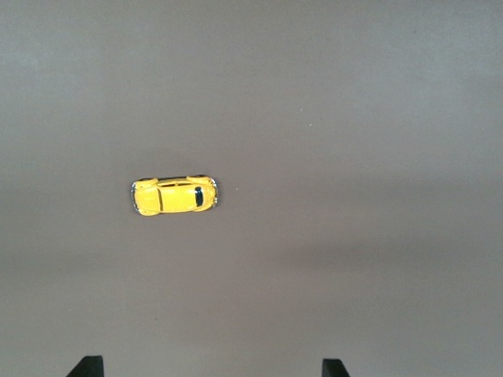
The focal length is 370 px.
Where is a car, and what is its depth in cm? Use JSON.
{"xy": [175, 195], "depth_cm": 46.6}
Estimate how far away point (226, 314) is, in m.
0.562
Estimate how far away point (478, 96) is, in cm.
47.4
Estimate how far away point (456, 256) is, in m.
0.544
